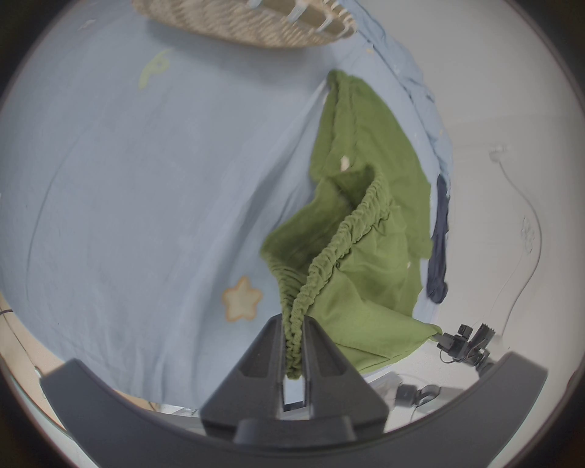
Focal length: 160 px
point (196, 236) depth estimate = 9.8 centimetres
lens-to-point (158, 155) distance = 8.0 centimetres
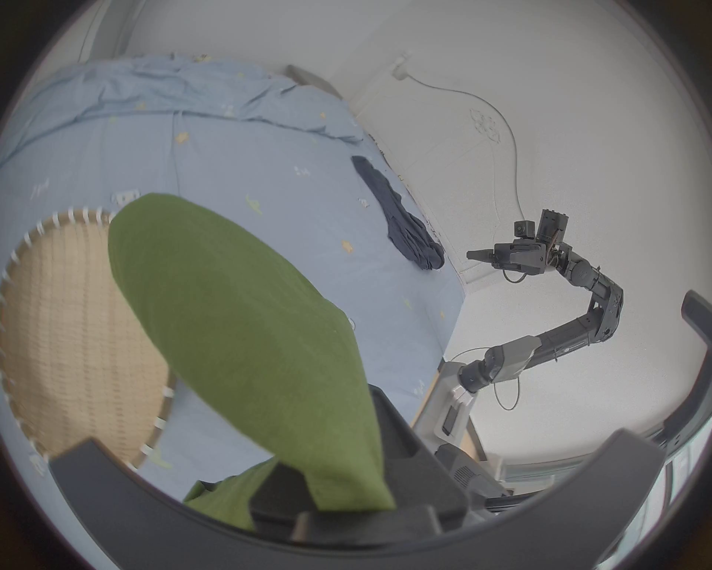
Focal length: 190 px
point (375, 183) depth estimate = 68.9 centimetres
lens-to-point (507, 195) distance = 73.7 centimetres
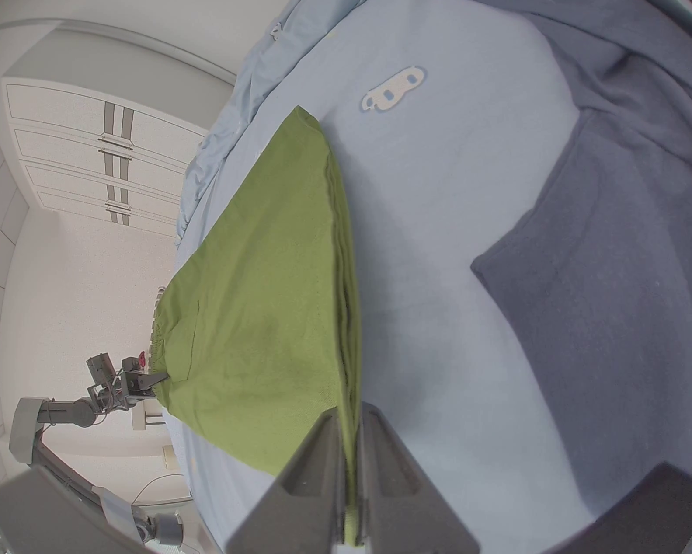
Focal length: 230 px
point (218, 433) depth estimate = 15.8 centimetres
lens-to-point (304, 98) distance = 24.1 centimetres
